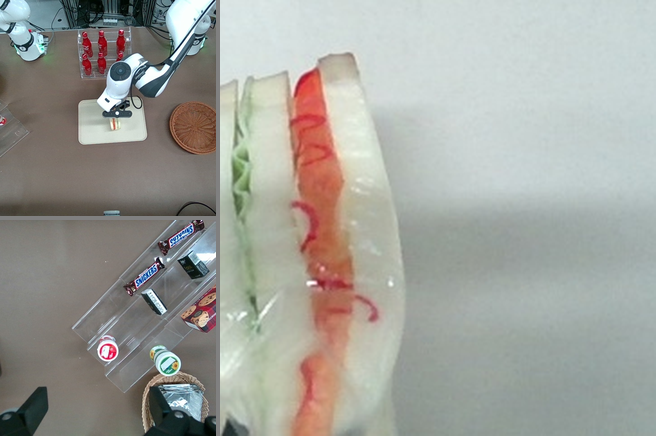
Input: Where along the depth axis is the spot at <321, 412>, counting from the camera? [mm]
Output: 143 mm
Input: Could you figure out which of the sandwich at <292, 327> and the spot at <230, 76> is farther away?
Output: the spot at <230, 76>
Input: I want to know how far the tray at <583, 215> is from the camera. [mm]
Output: 317 mm
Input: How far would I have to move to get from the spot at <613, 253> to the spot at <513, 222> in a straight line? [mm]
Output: 49 mm
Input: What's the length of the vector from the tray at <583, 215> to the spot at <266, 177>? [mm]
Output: 184 mm
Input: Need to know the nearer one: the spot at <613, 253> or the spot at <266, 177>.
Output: the spot at <266, 177>
